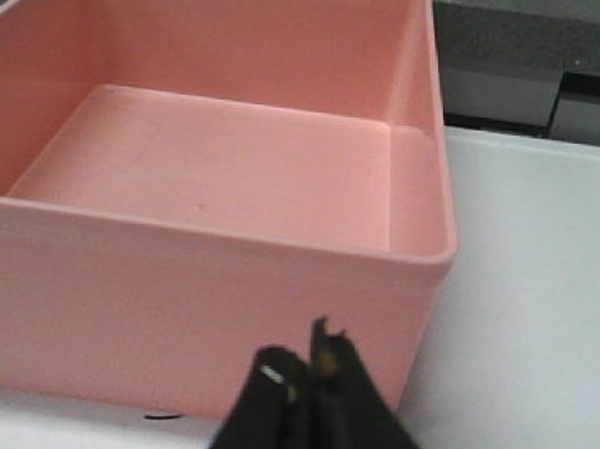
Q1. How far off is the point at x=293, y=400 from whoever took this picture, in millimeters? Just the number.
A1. 95

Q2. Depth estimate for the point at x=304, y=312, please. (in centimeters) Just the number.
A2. 29.2

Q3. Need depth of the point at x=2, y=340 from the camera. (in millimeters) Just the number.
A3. 318

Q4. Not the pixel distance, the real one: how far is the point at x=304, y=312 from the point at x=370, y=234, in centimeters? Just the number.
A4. 17.5

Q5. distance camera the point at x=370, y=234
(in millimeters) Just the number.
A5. 461

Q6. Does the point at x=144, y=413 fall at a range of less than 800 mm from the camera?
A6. Yes

